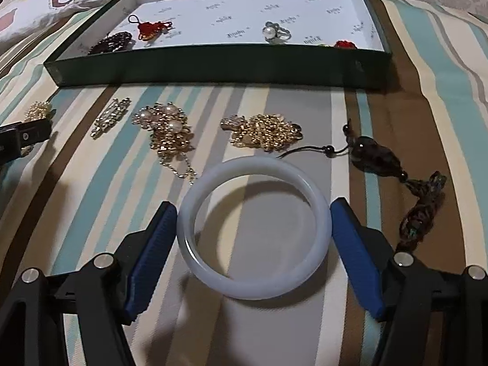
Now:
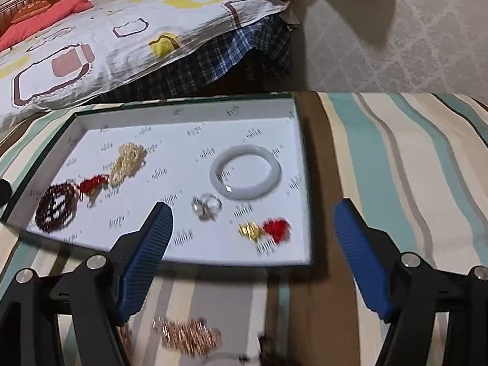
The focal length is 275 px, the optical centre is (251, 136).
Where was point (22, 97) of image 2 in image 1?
[61, 0]
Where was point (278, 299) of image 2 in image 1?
[357, 101]
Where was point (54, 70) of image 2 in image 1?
out of view
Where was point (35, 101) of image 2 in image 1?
[75, 2]
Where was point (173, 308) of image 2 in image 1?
[246, 107]
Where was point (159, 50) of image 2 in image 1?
out of view
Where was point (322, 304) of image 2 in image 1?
[400, 109]
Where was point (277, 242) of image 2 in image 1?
hidden
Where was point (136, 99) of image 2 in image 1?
hidden
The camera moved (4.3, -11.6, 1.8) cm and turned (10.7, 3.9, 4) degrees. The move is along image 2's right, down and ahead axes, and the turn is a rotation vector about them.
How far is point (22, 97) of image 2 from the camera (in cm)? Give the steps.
In image 1: (61, 0)
Lens distortion: too large to triangulate
Estimated depth ≈ 51.9 cm
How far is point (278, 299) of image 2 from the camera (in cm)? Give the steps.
In image 1: (357, 101)
Lens distortion: too large to triangulate
Estimated depth ≈ 17.7 cm
